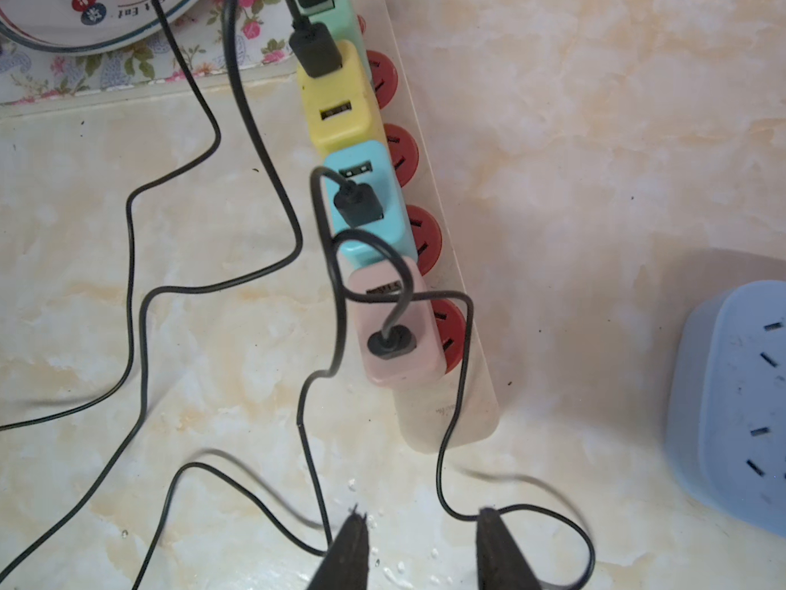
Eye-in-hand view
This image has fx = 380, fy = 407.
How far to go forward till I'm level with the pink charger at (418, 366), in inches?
1.8
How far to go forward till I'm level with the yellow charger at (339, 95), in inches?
4.2
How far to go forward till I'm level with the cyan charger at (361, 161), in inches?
3.6
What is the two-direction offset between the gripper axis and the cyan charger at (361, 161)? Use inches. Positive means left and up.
0.9, 2.8
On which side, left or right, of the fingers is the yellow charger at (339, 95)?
left
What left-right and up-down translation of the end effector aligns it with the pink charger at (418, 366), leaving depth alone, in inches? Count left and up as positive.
0.1, 0.7
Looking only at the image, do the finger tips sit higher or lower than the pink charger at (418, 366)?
lower
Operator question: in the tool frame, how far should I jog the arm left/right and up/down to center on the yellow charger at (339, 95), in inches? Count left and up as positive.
1.3, 3.7
